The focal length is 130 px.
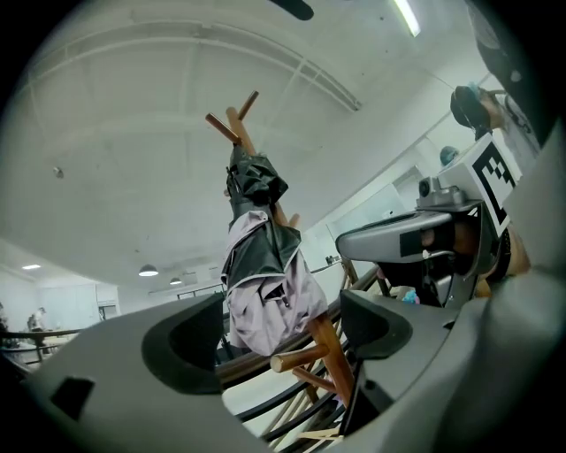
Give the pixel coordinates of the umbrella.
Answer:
[264,284]

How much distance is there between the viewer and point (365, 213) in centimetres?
422.8

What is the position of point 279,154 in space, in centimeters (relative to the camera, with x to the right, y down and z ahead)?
(-8.8, -167.9, 284.6)

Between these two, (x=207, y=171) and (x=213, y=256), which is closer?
(x=207, y=171)

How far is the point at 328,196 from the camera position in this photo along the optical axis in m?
3.134

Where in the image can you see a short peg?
(332,349)

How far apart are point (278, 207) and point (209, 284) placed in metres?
7.352

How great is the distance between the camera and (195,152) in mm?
2011

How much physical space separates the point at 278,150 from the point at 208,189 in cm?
191.4

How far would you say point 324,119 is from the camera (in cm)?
229.5

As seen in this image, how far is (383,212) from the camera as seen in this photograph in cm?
374.8

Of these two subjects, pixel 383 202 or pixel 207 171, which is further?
pixel 383 202

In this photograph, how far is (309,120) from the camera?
2.246m

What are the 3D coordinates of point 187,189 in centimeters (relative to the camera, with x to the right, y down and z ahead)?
(-223.0, -87.5, 266.3)

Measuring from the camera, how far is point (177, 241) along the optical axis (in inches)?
162.68

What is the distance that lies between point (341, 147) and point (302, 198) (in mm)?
1710

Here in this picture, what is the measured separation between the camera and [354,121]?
2.158 meters

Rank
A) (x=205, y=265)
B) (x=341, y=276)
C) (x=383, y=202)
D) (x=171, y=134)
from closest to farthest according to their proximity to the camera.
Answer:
1. (x=171, y=134)
2. (x=341, y=276)
3. (x=383, y=202)
4. (x=205, y=265)

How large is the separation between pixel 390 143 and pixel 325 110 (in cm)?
139.8
